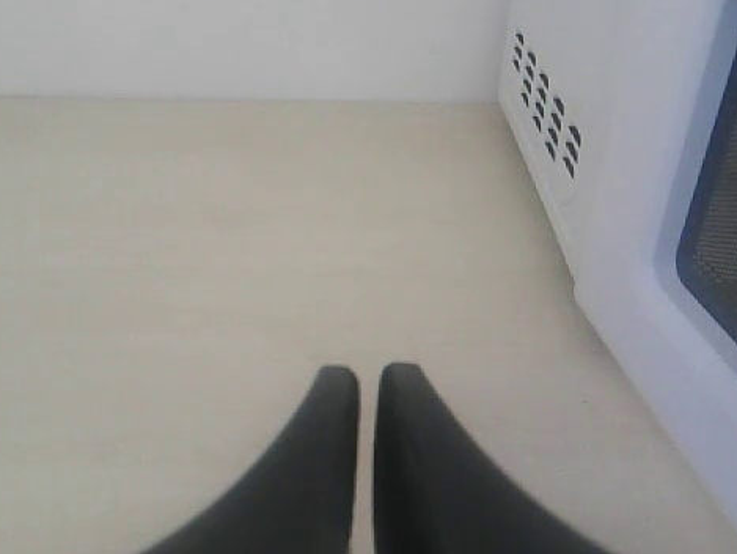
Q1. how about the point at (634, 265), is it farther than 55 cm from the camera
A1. No

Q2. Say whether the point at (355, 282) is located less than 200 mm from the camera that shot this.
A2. No

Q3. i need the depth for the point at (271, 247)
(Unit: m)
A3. Approx. 0.482 m

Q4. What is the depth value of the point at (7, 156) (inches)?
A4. Approx. 22.6 in

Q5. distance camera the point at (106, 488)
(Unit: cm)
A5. Approx. 33.3 cm

